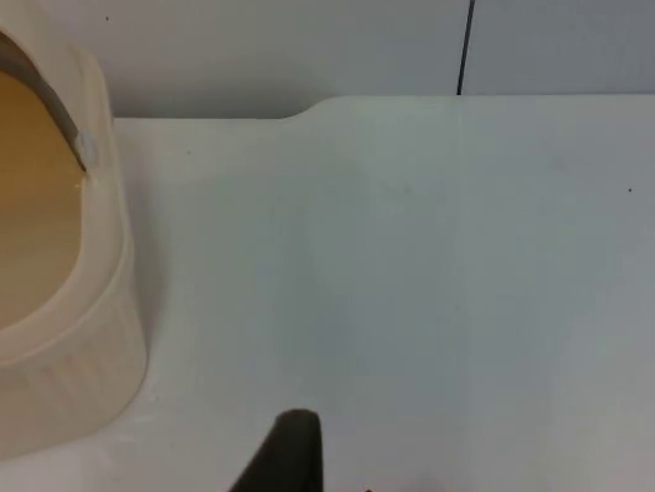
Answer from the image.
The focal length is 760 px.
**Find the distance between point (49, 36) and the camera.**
I'd estimate 0.433 m.

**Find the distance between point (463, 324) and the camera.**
I'd estimate 0.535 m.

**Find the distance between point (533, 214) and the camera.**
I'd estimate 0.596 m.

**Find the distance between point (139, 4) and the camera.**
I'd estimate 0.618 m.

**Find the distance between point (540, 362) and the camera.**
I'd estimate 0.515 m.

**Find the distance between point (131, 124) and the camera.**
I'd estimate 0.671 m.

